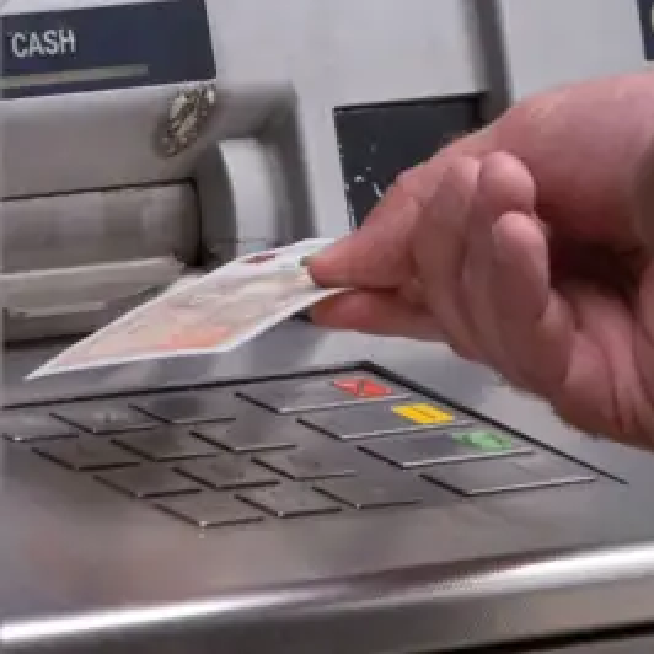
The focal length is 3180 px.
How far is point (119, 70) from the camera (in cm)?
105.3
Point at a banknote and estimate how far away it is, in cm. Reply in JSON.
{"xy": [202, 313], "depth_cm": 91.3}
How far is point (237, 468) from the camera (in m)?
0.86
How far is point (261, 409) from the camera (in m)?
0.92
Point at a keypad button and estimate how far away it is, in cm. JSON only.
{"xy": [446, 448], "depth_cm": 88.2}
